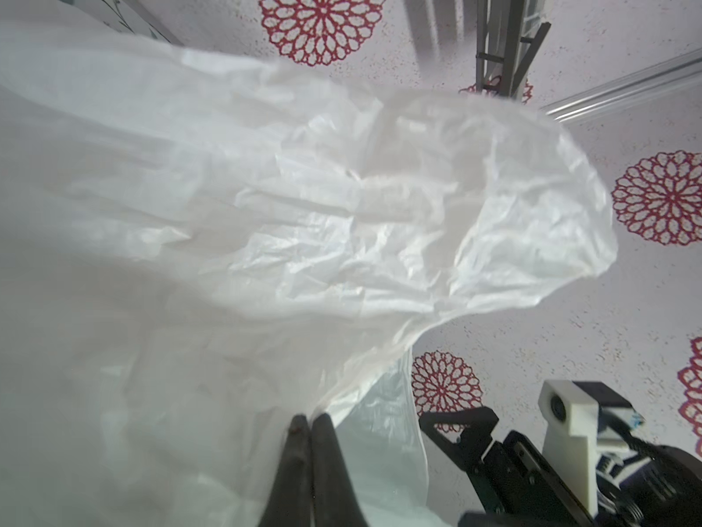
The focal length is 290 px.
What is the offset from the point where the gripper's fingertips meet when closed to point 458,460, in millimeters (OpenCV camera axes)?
(115, 132, 210)

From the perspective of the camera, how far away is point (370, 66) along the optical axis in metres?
0.486

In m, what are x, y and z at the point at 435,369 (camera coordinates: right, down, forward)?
(0.203, 0.248, 0.759)

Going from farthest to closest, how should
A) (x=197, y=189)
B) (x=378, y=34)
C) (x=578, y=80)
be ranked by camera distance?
(x=578, y=80) → (x=378, y=34) → (x=197, y=189)

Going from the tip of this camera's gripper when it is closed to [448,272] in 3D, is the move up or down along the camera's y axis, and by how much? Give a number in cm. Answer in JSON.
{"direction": "up", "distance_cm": 4.7}

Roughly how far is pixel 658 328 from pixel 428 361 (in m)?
0.426

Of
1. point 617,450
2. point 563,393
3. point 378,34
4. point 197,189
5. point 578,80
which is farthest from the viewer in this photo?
point 578,80

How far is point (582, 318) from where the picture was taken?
0.666m

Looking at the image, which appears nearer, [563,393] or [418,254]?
[418,254]

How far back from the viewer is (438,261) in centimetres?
11.9

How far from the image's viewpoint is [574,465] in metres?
0.265

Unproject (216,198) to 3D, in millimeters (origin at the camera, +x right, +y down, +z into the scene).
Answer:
(-51, -23, 104)

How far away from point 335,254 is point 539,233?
81mm

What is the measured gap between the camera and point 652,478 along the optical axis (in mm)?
236

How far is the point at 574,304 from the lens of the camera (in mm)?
671

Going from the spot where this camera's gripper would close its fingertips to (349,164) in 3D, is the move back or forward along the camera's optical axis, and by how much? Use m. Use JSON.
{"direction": "forward", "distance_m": 0.022}

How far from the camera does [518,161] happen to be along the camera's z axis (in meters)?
0.121

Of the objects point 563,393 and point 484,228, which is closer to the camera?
point 484,228

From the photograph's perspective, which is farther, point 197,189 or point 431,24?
point 431,24

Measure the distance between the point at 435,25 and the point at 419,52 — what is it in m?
0.041

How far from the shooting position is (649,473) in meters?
0.237

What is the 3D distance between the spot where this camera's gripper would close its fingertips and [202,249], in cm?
6.9

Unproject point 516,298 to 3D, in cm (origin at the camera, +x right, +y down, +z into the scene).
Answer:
(6.6, 1.4, 12.9)

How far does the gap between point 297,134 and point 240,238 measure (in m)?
0.043

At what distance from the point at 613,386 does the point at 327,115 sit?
0.785m

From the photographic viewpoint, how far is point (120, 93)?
89mm

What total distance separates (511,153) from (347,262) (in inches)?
2.94
